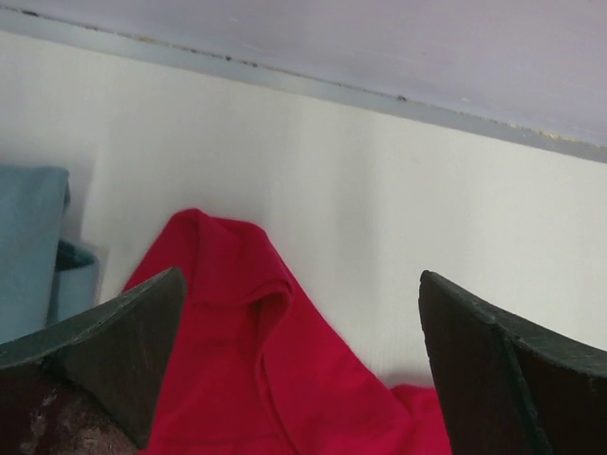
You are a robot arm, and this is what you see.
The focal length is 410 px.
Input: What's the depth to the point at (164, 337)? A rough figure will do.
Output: approx. 13cm
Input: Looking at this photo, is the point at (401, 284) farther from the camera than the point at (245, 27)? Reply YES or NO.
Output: YES
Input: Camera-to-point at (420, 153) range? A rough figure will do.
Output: approx. 27cm
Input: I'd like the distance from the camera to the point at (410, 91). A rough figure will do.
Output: approx. 26cm
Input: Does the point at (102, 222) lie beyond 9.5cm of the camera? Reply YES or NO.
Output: YES
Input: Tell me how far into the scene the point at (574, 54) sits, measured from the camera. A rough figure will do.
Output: approx. 21cm
